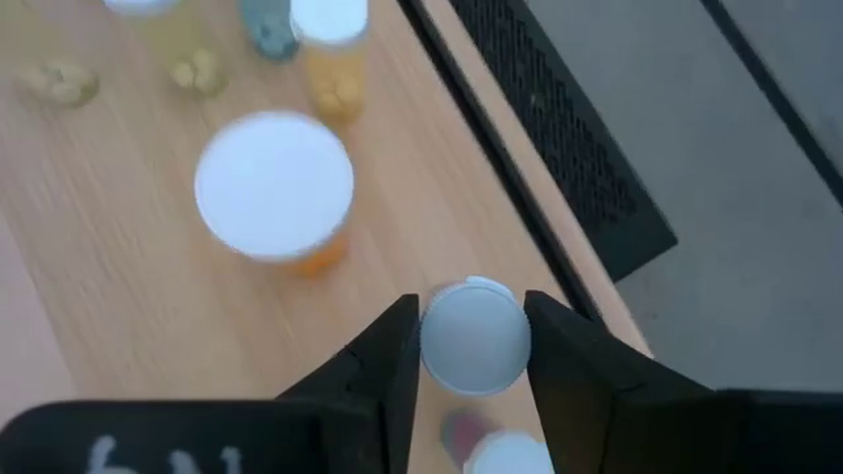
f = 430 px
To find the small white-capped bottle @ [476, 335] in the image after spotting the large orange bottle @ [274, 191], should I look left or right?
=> Right
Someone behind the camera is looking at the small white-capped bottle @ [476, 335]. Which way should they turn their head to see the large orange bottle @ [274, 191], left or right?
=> Left
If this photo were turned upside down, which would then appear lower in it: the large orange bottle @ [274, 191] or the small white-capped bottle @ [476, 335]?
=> The large orange bottle
